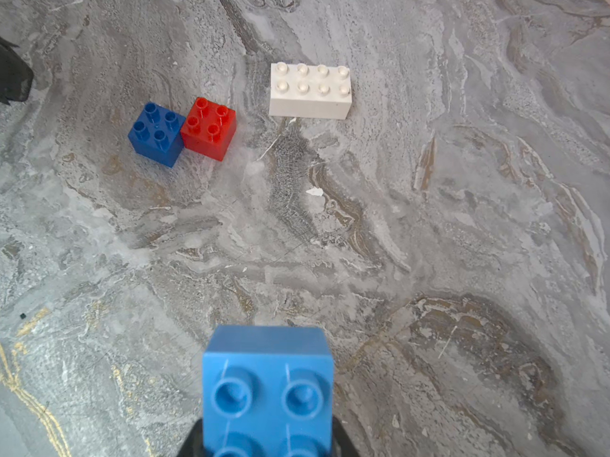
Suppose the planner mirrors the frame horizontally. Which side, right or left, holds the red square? right
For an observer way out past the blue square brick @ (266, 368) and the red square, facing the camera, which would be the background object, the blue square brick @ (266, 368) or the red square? the blue square brick
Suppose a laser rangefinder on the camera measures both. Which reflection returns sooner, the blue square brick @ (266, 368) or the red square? the blue square brick
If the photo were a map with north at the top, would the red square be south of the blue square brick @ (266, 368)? no
